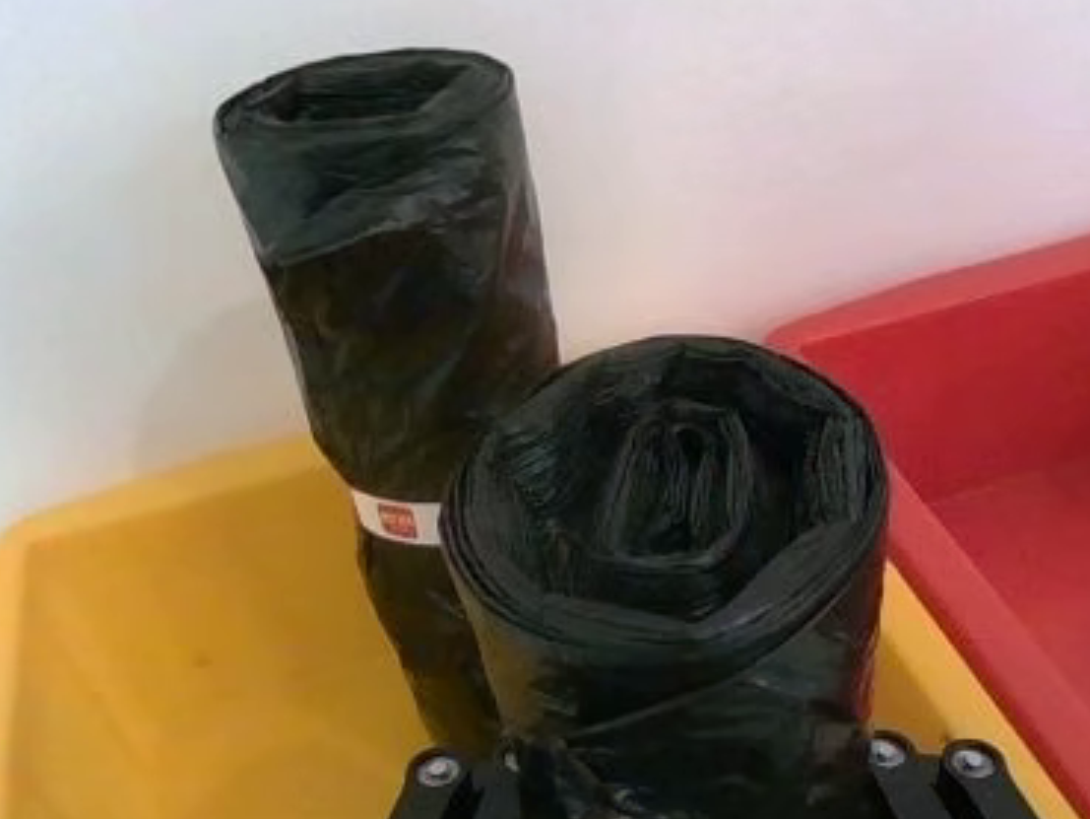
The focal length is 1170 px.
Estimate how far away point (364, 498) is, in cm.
21.8
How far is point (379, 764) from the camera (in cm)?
28.6
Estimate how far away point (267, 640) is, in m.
0.297
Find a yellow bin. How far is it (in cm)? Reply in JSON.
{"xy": [193, 728], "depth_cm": 29.8}
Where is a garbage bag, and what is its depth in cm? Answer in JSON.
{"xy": [376, 167], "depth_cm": 17.6}
